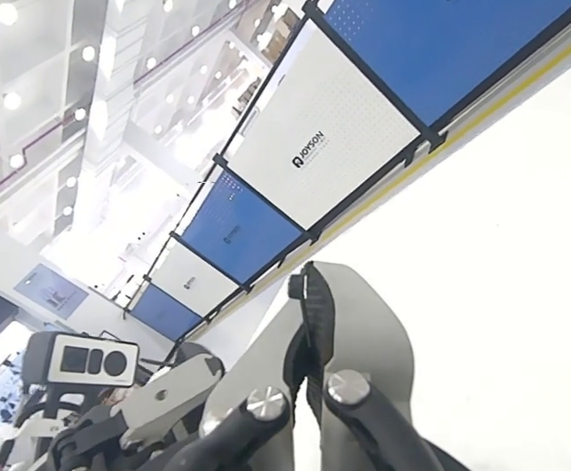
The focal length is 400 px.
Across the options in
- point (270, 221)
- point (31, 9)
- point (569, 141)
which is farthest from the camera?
point (31, 9)

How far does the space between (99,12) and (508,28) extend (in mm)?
4450

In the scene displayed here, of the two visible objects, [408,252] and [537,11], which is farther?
[537,11]

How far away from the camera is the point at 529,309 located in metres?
0.25

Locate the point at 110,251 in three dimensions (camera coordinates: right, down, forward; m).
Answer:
(-2.271, 0.272, 5.631)

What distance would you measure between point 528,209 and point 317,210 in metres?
2.63

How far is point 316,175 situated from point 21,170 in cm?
392.8

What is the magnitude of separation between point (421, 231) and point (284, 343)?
407 mm

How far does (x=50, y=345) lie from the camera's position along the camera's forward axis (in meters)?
0.31

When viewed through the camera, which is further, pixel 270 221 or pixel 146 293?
pixel 146 293

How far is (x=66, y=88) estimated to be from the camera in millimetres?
5083

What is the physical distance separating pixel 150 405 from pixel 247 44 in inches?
248.17

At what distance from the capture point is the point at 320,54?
6.976 feet

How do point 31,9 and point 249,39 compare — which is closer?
point 31,9

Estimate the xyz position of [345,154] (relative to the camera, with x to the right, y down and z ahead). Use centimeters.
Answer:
(39.0, -47.5, 249.0)

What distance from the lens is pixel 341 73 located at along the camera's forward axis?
7.019 feet

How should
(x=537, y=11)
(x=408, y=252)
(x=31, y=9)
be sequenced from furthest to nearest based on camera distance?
(x=31, y=9), (x=537, y=11), (x=408, y=252)

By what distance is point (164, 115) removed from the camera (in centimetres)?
581.4

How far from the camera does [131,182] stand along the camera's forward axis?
5.87 meters

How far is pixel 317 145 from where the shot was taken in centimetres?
252.7

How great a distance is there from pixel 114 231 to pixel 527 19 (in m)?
5.31

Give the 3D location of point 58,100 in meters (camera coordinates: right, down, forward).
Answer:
(-2.453, -1.427, 5.031)

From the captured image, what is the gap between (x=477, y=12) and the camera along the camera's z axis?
1.63 meters
